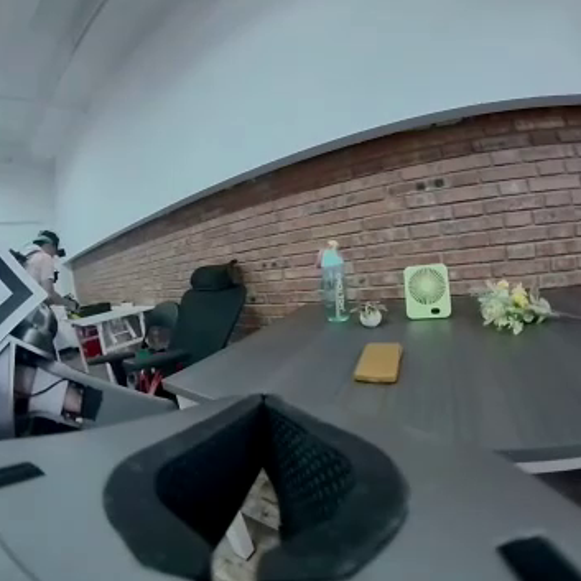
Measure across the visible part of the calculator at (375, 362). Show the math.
Physical size ≈ 8.0 cm
Edges: (357, 362), (399, 362)
Size in the image = 399 - 357 = 42 px
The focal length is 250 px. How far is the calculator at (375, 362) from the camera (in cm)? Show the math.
Distance from the camera = focal length × physical size / size in the image = 250 × 8.0 / 42 = 47.6 cm
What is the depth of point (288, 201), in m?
1.178
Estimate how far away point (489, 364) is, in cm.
35.6
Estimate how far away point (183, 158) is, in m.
1.363
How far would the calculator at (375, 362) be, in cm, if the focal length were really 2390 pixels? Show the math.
Distance from the camera = focal length × physical size / size in the image = 2390 × 8.0 / 42 = 455.2 cm
